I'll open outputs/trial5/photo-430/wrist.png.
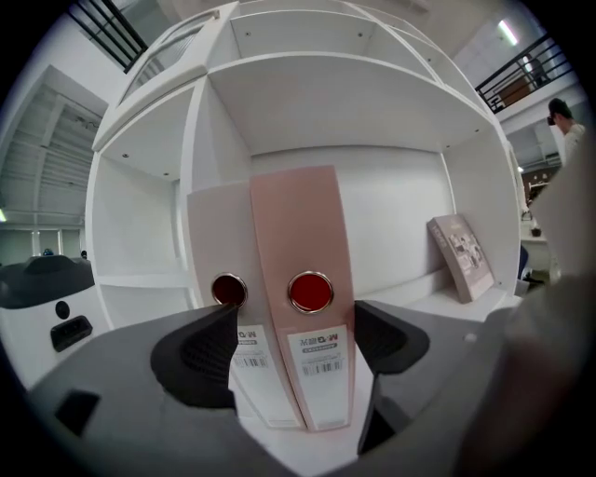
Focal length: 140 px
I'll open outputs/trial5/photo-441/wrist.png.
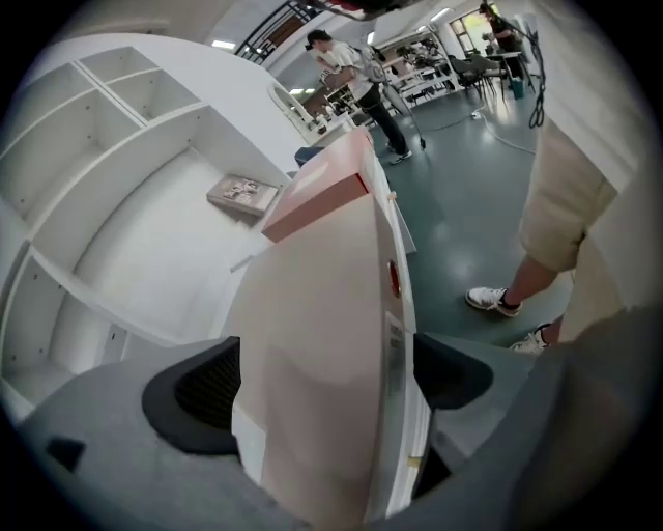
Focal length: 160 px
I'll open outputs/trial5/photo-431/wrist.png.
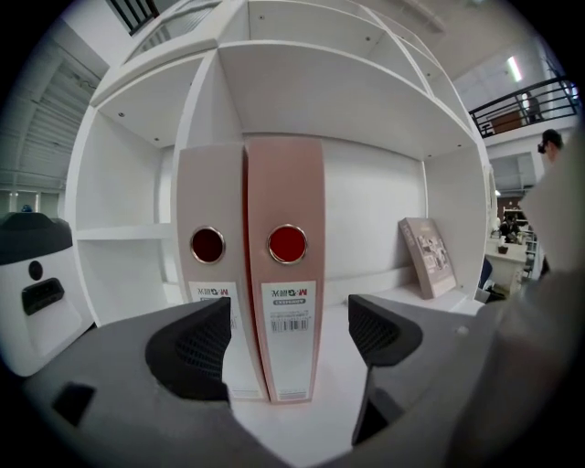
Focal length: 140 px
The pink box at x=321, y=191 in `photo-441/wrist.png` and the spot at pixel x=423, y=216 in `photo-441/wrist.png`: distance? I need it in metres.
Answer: That's roughly 1.15 m.
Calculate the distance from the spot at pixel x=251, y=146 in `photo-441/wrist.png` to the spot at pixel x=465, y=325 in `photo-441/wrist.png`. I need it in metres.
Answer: roughly 1.29 m
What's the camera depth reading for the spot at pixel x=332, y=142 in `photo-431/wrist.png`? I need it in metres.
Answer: About 0.37 m from the camera.
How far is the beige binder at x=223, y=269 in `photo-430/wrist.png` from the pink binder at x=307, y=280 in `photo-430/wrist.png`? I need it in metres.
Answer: I get 0.06 m.
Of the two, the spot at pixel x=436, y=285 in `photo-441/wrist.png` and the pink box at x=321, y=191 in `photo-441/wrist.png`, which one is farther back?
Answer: the spot at pixel x=436, y=285 in `photo-441/wrist.png`
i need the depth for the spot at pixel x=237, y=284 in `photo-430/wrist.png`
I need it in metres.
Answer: Roughly 0.10 m.
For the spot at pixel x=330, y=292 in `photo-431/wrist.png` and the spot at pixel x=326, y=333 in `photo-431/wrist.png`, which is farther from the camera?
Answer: The spot at pixel x=330, y=292 in `photo-431/wrist.png` is further.
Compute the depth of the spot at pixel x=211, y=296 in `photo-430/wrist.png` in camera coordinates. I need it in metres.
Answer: That's 0.10 m.
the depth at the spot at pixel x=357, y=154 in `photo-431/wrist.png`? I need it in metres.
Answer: Maybe 0.38 m.
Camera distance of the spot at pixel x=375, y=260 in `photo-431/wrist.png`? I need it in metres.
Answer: Estimated at 0.41 m.
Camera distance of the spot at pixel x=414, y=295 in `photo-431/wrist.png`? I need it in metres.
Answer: Its depth is about 0.33 m.
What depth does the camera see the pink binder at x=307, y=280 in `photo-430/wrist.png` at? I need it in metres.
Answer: Somewhere near 0.10 m.
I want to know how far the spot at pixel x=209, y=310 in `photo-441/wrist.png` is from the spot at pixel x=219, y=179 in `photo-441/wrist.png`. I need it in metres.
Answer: About 0.59 m.
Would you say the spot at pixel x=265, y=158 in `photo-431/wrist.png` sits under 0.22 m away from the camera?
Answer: Yes.
